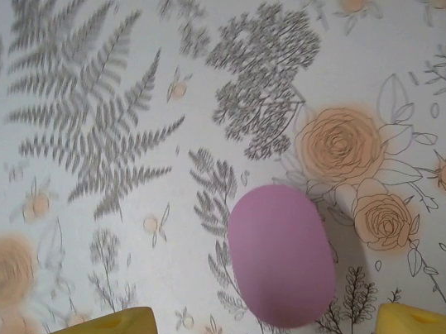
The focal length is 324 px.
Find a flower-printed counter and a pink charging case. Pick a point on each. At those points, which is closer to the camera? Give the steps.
Flower-printed counter: at (95, 99), depth ≈ 18.2 cm
Pink charging case: at (279, 254), depth ≈ 13.0 cm
Depths: 13.0 < 18.2
Closer: pink charging case
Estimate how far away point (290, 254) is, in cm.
13.0
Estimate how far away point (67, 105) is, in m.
0.184
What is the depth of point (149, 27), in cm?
18.3
